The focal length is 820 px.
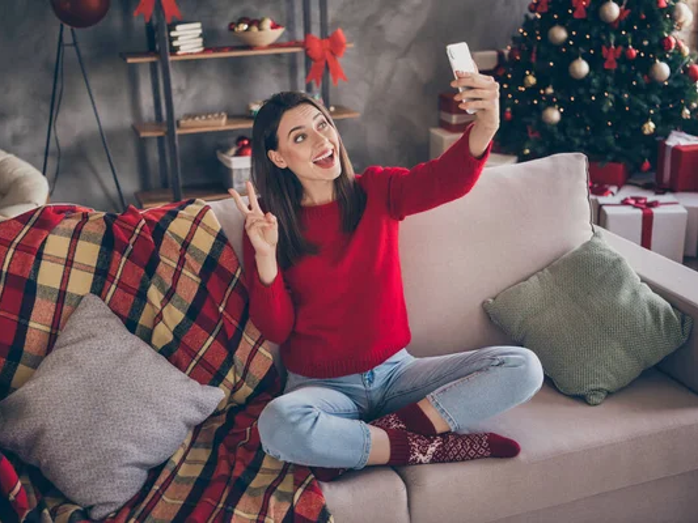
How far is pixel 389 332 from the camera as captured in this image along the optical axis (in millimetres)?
1892

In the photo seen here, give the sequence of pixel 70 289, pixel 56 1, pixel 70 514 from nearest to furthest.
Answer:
pixel 70 514, pixel 70 289, pixel 56 1

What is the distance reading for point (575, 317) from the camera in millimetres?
1983

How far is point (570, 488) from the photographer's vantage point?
1.76m

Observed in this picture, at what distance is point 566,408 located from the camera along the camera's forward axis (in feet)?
6.15

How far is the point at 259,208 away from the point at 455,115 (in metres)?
2.80

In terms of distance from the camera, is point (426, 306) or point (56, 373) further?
point (426, 306)

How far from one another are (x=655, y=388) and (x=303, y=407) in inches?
33.7

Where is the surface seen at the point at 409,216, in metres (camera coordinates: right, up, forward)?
(0.15, 0.11, 2.05)

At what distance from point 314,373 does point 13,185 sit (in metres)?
2.17

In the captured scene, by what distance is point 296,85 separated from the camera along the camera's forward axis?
448cm

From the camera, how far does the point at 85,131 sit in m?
4.19

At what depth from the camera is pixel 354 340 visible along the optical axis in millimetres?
1856

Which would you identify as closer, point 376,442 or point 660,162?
point 376,442

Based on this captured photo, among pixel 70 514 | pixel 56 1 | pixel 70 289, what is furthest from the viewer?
pixel 56 1

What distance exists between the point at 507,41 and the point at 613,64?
1252 mm

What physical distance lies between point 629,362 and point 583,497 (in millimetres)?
334

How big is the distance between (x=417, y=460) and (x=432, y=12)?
3437 mm

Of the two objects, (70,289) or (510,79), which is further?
(510,79)

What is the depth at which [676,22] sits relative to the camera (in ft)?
11.9

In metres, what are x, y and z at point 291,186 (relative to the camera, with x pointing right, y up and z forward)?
(-0.14, 0.18, 1.94)

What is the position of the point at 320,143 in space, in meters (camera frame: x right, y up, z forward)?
(-0.07, 0.27, 1.87)

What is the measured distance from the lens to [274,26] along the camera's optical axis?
4.10 m
